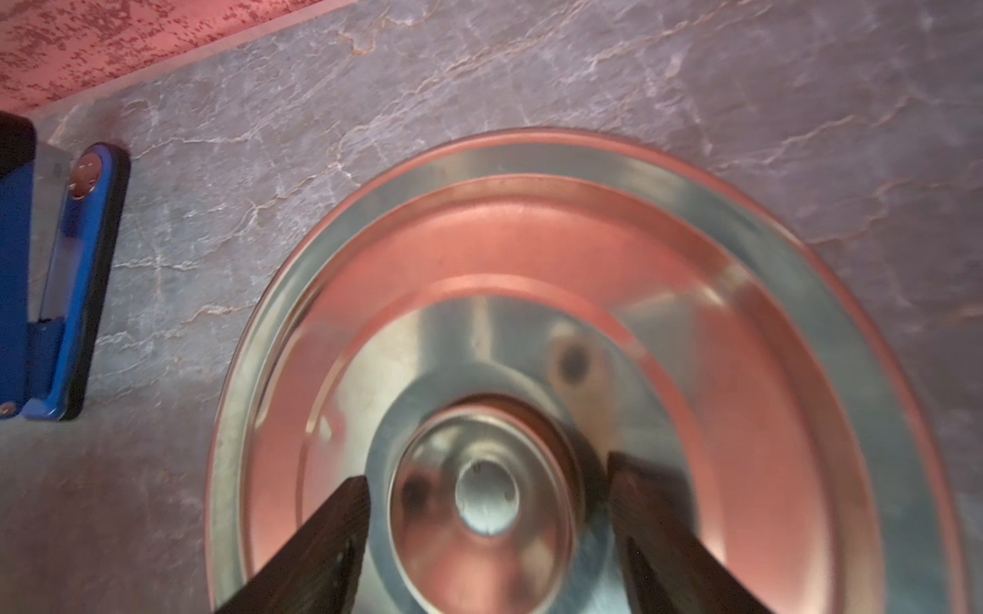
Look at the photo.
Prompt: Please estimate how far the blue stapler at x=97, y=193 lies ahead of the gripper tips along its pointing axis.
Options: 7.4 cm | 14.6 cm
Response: 14.6 cm

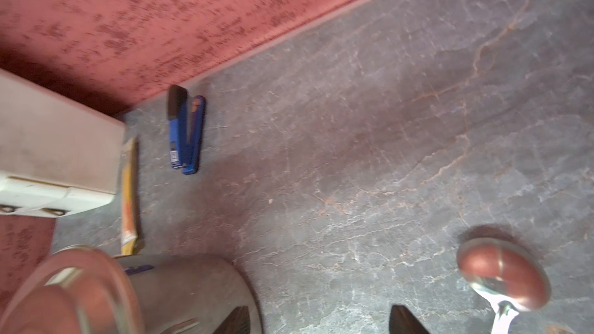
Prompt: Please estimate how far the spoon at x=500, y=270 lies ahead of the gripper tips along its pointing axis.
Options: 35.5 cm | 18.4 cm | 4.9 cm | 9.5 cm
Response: 9.5 cm

